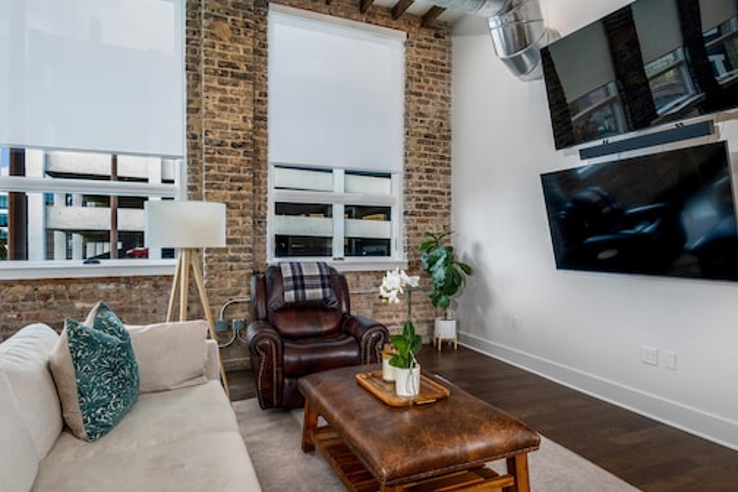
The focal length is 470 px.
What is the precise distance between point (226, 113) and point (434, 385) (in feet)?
10.7

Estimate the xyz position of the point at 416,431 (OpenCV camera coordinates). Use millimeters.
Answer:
(187, 715, 1787)

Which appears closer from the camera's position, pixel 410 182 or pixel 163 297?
pixel 163 297

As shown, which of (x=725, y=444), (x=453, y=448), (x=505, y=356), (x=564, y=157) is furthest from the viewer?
(x=505, y=356)

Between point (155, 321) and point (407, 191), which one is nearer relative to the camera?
point (155, 321)

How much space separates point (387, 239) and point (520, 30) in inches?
97.7

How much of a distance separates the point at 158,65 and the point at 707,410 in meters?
4.96

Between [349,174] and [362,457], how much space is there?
3.69m

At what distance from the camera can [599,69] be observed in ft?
10.4

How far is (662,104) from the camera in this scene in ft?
9.17

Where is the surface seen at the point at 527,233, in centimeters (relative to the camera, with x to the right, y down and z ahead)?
(147, -11, 425)

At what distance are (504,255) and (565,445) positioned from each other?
2.21m

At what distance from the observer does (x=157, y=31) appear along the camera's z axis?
430cm

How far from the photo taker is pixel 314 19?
478 cm

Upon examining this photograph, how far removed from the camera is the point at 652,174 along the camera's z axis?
9.47ft

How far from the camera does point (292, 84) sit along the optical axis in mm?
4713

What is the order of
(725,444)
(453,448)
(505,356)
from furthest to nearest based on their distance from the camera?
(505,356), (725,444), (453,448)

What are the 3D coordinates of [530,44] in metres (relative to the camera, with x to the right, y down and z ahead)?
(1.30, -1.61, 3.70)

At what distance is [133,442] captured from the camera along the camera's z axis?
182 cm

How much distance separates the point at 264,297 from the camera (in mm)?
3750

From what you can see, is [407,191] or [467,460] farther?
[407,191]

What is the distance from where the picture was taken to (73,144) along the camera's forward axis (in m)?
4.02

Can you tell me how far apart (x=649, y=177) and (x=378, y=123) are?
9.50ft
